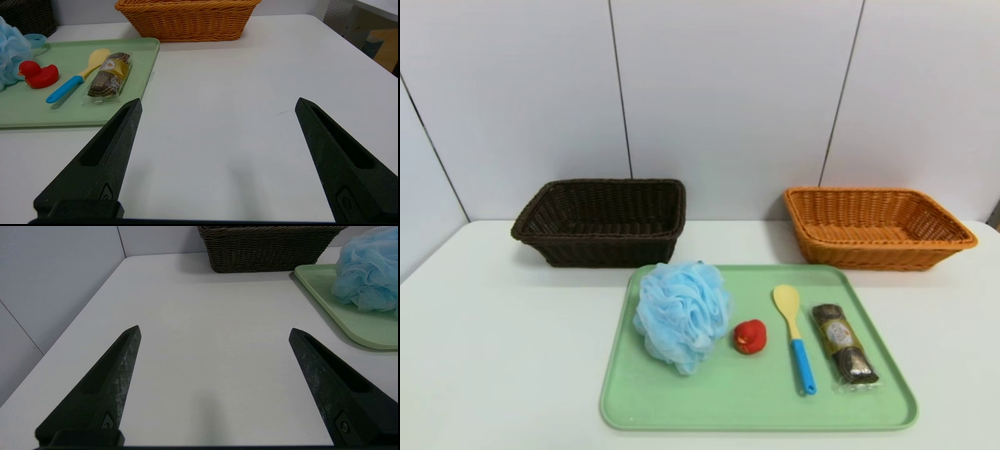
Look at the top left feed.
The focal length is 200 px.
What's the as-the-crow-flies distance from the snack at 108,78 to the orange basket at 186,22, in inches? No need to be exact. About 8in
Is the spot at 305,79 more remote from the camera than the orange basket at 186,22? Nope
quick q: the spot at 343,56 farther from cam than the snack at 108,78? Yep
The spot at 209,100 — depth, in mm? About 294mm
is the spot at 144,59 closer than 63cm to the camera Yep
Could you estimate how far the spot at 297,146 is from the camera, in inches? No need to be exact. About 9in
